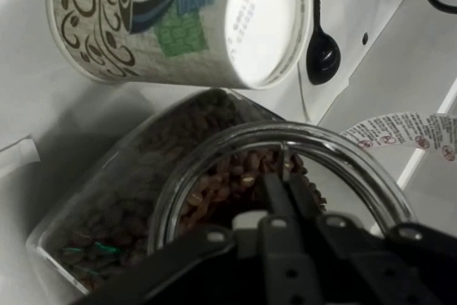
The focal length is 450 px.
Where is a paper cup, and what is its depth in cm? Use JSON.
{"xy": [180, 9], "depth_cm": 19.0}
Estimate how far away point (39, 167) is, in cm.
26.1
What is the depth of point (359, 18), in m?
0.481
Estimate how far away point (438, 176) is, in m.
0.410
